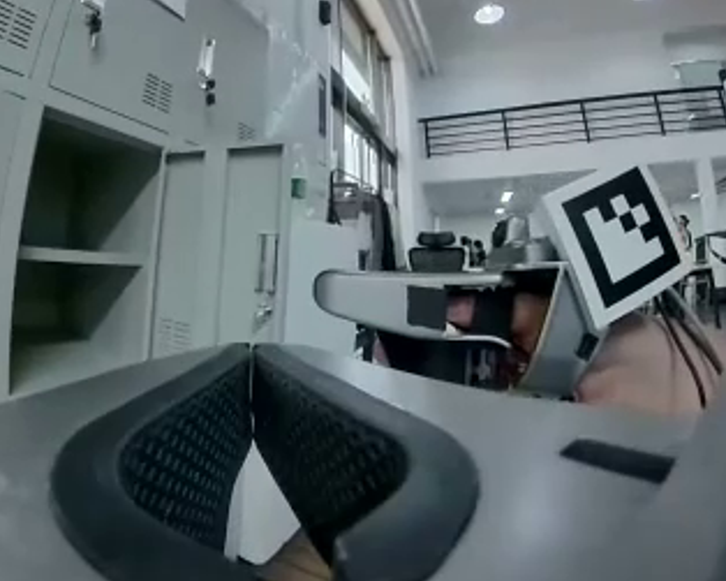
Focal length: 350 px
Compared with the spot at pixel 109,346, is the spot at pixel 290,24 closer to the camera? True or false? False.
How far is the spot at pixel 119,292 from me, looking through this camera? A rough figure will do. 607 mm.
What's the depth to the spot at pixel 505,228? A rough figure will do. 228 mm.
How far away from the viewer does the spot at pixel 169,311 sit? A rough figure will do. 562 mm.
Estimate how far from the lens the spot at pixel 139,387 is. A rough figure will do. 77 mm.
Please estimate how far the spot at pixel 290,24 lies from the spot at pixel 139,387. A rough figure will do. 2364 mm.
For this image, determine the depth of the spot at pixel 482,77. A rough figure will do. 5435 mm.
